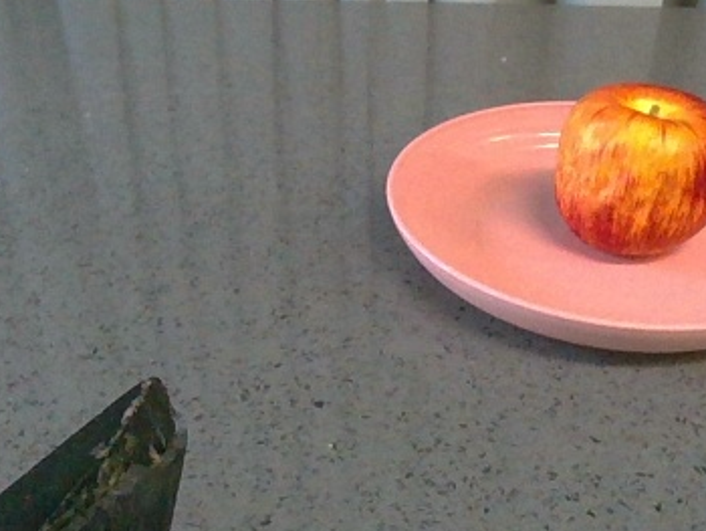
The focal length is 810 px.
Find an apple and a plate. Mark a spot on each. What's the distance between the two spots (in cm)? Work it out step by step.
Apple: pixel (642, 158), depth ≈ 30.0 cm
Plate: pixel (468, 188), depth ≈ 38.2 cm
Difference across the image ≈ 6.1 cm
Depth difference = 38.2 - 30.0 = 8.2 cm
Straight-line distance = sqrt(difference across the image^2 + depth difference^2) = sqrt(6.1^2 + 8.2^2) = 10.2 cm
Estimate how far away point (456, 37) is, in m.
0.629
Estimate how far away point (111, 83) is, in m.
0.529
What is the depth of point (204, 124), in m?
0.473
